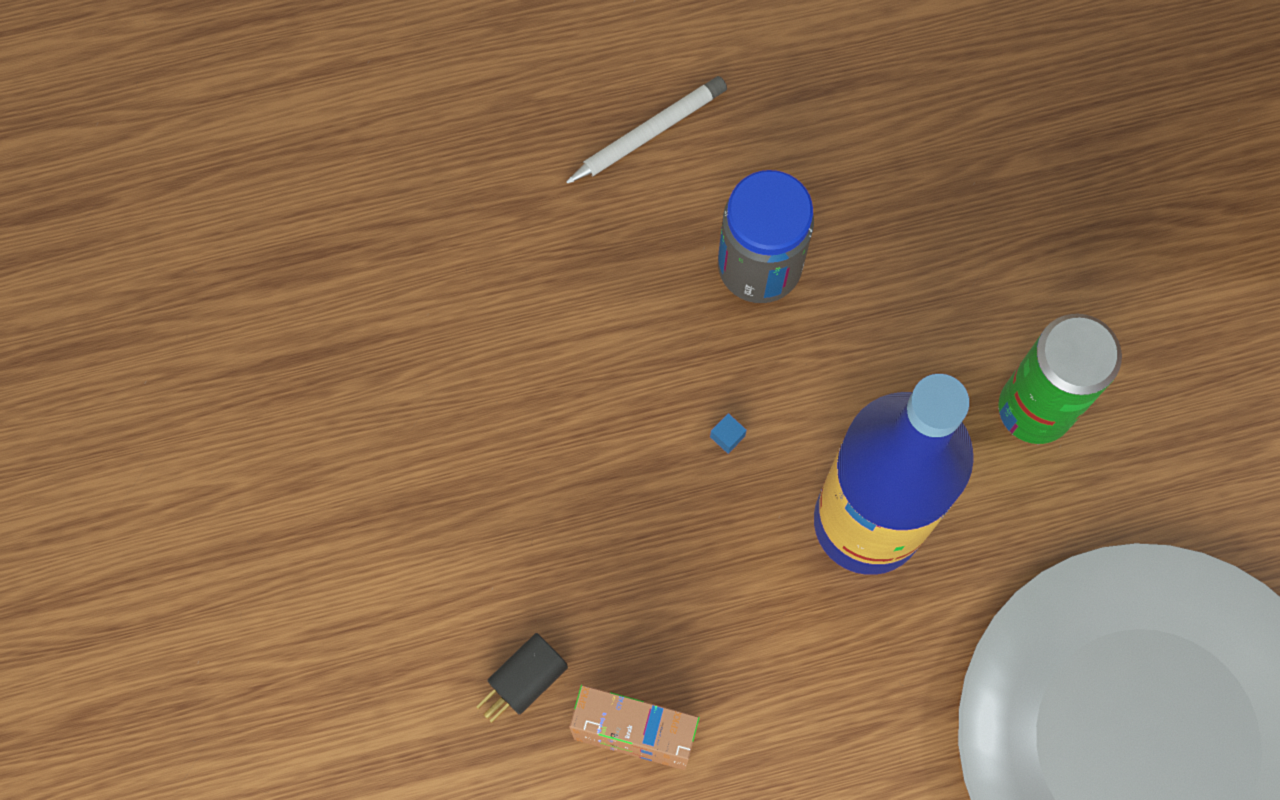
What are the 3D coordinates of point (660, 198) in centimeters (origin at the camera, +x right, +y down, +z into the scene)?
(1.5, -14.5, 129.0)

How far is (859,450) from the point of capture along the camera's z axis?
1030 mm

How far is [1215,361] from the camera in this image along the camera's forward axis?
1.257m

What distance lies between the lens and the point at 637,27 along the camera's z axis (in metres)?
1.327

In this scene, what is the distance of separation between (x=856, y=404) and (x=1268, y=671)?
1.067ft

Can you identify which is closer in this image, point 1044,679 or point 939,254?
point 1044,679

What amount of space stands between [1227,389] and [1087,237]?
14.5 cm

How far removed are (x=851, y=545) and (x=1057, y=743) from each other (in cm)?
19.6

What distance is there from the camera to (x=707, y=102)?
4.280 ft

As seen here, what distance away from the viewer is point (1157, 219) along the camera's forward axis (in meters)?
1.286

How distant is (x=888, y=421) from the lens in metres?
1.007

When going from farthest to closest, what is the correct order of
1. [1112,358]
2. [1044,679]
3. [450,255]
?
[450,255]
[1044,679]
[1112,358]

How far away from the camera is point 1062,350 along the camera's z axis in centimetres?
111.9

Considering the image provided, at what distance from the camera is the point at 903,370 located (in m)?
1.255

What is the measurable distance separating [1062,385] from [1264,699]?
0.874 feet

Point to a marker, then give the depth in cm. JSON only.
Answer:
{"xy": [650, 128], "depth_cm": 129.2}

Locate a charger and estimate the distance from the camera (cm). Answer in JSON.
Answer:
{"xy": [524, 676], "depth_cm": 116.7}

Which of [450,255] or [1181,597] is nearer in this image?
[1181,597]

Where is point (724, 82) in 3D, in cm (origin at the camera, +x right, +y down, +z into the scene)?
(6.1, -23.1, 130.2)
